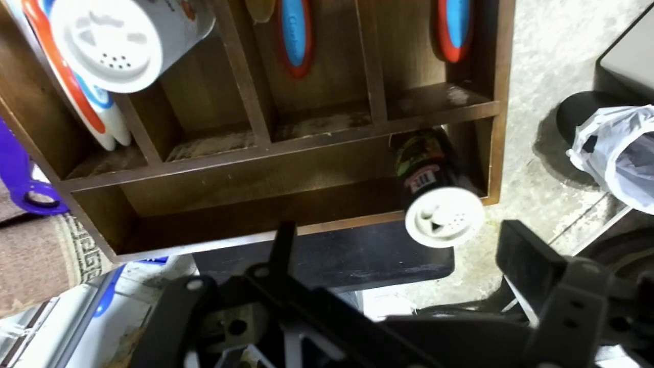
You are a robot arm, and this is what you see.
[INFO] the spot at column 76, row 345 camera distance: 956 millimetres.
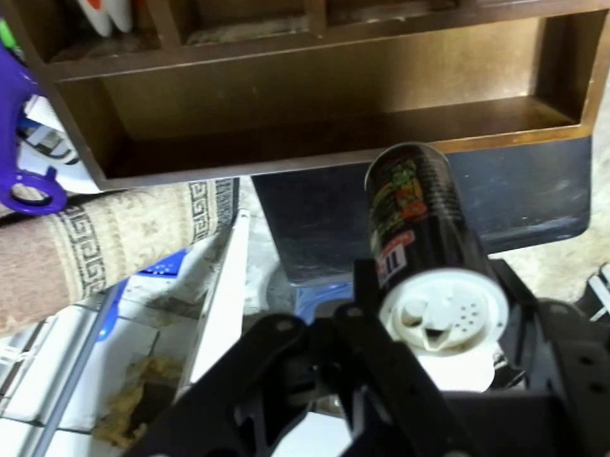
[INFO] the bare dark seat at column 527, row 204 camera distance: 317 millimetres.
